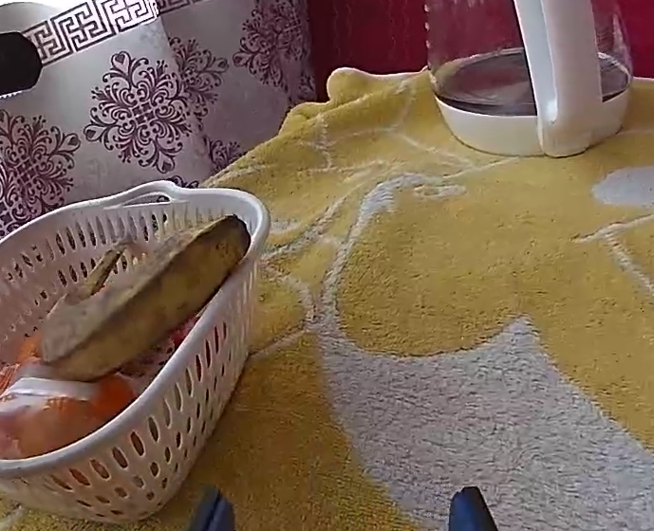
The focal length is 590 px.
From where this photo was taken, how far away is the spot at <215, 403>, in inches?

8.4 in

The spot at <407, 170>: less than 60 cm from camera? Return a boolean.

true

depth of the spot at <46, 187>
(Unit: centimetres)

59.3 cm

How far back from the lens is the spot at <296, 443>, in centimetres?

21.6 cm

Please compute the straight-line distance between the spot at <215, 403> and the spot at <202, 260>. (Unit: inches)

2.3 in

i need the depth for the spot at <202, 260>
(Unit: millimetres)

189 mm

